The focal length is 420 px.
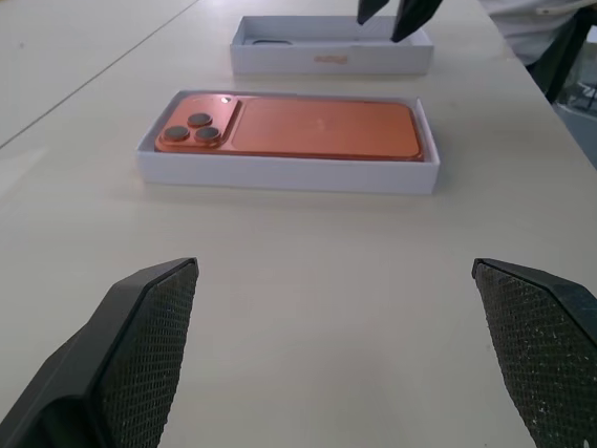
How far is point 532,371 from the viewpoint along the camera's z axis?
0.077m

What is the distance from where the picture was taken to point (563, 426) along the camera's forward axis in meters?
0.068

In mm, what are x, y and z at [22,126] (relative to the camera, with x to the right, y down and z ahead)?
(-214, -76, 318)

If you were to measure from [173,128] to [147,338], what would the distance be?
21.3 centimetres

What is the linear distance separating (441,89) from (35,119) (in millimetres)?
344

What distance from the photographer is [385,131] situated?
0.258 m

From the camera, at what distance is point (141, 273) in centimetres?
8.5

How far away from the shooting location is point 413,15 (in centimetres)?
28.7

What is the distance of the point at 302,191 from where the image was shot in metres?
0.260

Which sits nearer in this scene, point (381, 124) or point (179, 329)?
point (179, 329)

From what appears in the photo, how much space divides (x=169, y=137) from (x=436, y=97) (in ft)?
0.772

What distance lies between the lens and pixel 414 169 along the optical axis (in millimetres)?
238

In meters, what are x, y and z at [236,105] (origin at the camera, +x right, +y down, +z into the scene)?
(-0.042, -0.081, 0.284)

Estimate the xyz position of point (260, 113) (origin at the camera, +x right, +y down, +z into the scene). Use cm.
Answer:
(-2.5, -7.3, 27.7)

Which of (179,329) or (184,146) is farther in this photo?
(184,146)

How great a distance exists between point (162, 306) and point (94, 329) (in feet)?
0.048

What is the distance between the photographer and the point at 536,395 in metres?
0.076

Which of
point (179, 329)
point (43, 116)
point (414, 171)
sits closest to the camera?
point (179, 329)

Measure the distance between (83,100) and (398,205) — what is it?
279 millimetres

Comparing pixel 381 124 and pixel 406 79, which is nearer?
pixel 381 124

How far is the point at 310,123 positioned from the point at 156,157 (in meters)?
0.097

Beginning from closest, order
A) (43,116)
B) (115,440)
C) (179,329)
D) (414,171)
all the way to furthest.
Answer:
(115,440), (179,329), (414,171), (43,116)

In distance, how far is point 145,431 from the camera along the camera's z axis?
0.221ft
